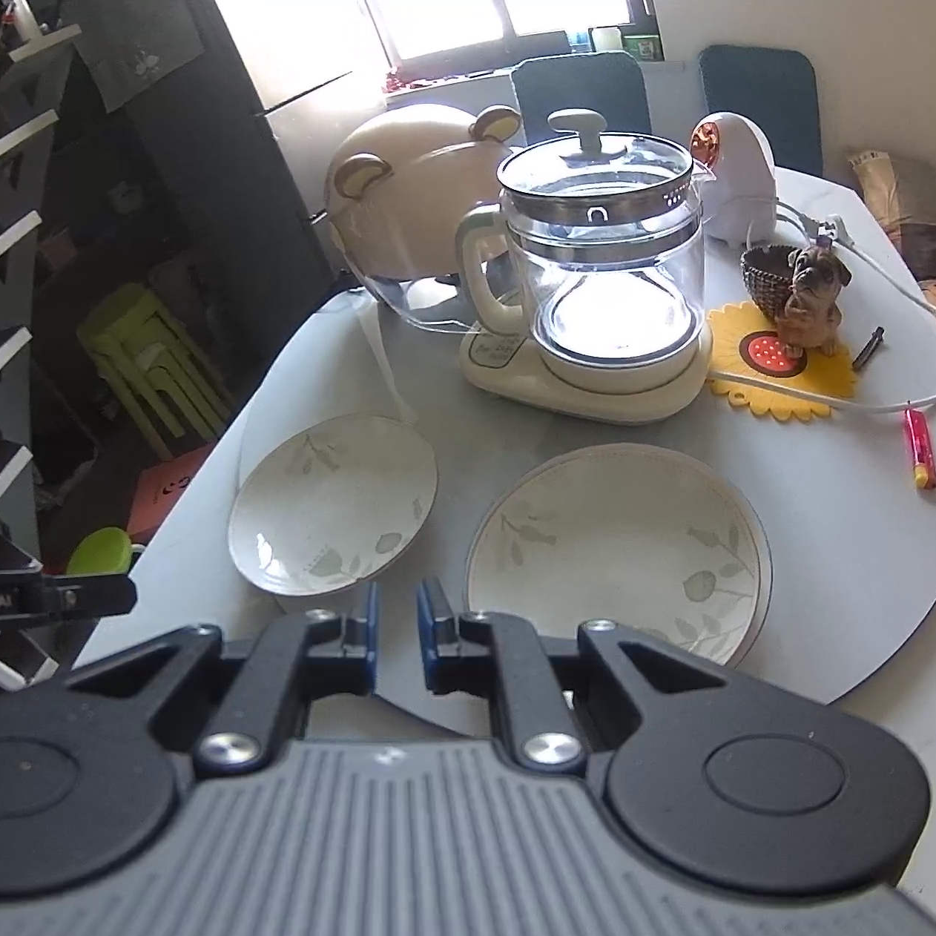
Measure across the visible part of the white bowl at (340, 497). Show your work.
Actual size ~ 18.6 cm
Opposite edges: (231, 556), (434, 454)
Size in pixels = sqrt((434 - 231)**2 + (556 - 454)**2) = 227 px
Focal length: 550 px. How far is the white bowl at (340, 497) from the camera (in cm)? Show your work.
Depth = focal length * actual size / size in pixels = 550 * 18.6 / 227 = 45.1 cm
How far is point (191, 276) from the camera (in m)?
2.184
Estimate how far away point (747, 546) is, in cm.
29.7
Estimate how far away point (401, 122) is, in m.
0.514
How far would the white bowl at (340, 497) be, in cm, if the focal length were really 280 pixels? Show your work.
Depth = focal length * actual size / size in pixels = 280 * 18.6 / 227 = 22.9 cm
